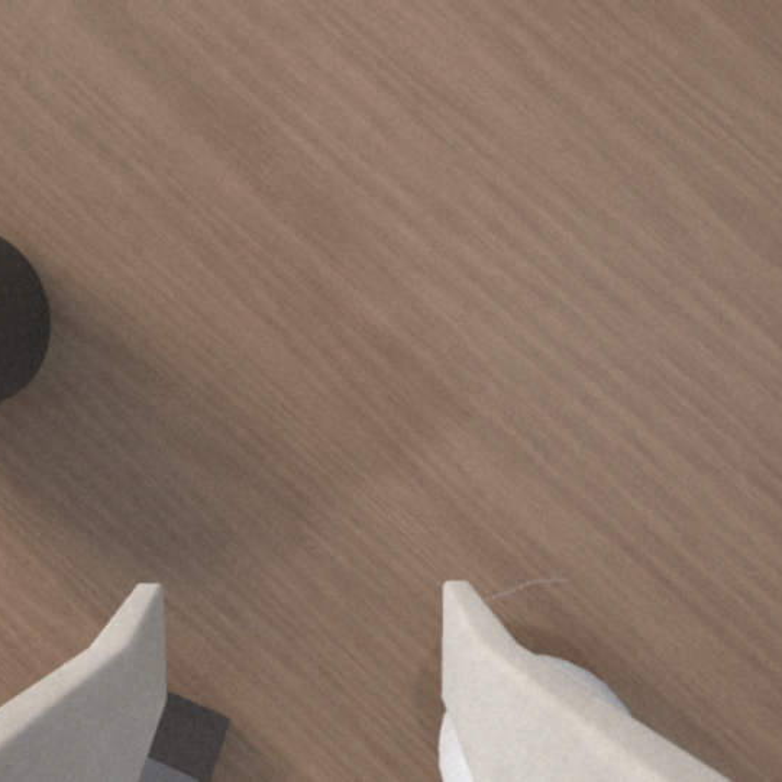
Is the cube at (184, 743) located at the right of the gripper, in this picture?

No

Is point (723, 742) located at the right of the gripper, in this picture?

Yes

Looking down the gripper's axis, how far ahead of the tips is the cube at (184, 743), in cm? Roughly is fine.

11 centimeters

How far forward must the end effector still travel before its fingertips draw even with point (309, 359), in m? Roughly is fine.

0.11 meters

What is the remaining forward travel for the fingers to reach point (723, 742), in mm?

91 millimeters

